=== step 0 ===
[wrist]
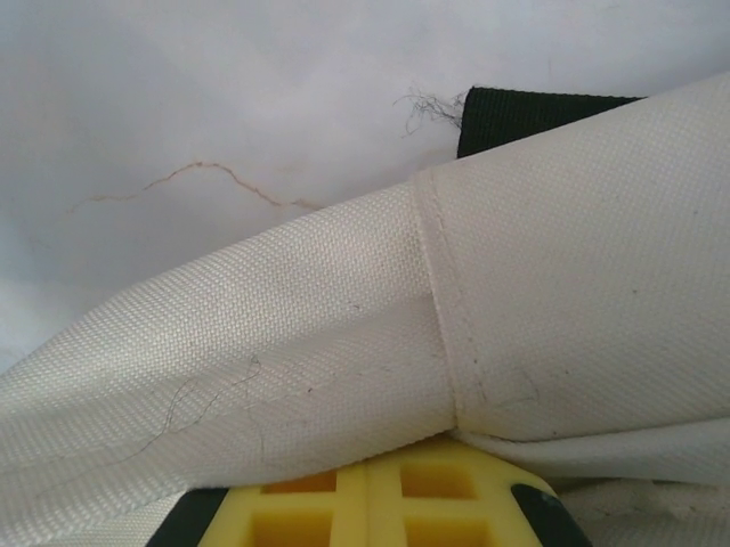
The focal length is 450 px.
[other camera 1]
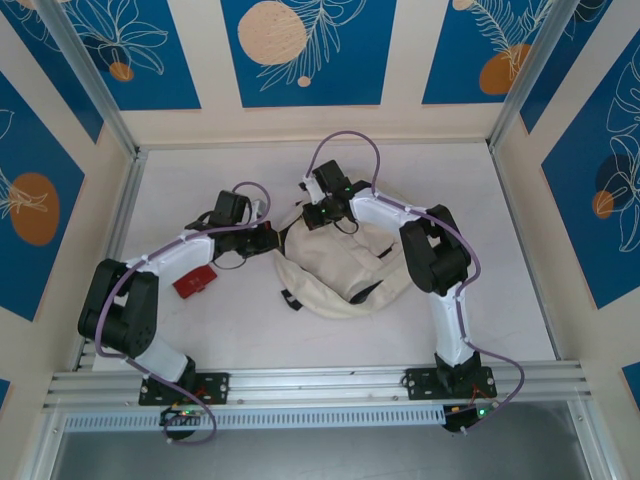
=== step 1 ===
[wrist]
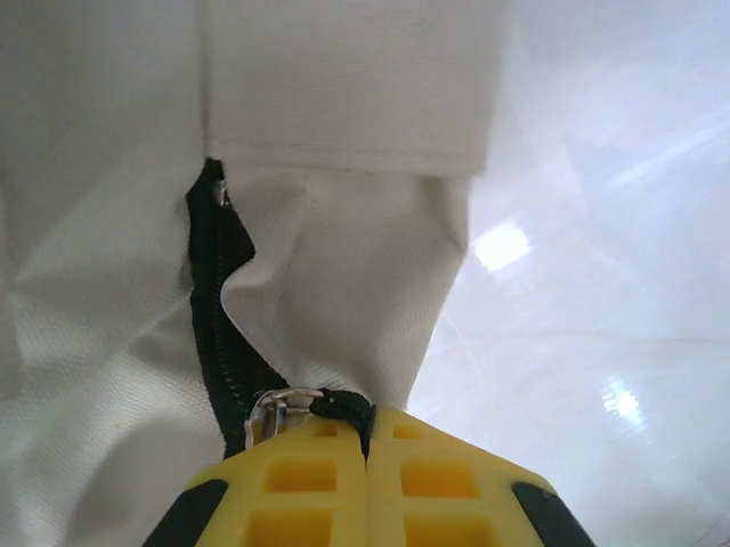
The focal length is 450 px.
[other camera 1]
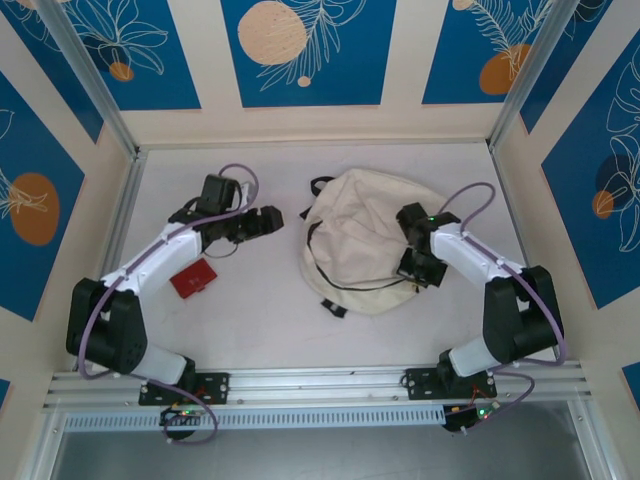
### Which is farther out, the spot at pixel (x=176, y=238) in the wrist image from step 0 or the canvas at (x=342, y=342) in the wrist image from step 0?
The spot at pixel (x=176, y=238) in the wrist image from step 0.

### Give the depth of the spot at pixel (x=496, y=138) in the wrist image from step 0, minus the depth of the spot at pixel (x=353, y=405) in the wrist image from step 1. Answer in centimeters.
4.9 centimetres.

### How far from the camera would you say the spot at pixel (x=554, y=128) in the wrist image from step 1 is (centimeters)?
12.0 centimetres.

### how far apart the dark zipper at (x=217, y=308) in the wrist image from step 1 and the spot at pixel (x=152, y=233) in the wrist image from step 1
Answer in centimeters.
2.4 centimetres.

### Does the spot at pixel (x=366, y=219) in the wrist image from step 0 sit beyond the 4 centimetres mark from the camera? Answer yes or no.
Yes.

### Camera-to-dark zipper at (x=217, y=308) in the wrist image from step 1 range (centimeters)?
11.5 centimetres.

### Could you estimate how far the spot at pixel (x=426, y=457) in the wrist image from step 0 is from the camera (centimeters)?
7.2 centimetres.

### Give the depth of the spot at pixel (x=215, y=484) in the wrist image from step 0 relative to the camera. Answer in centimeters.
6.3 centimetres.

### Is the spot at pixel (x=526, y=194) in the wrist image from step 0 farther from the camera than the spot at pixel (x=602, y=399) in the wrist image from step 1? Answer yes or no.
No.

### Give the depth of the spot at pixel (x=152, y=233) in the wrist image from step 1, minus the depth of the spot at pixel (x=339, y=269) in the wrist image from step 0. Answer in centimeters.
2.3 centimetres.

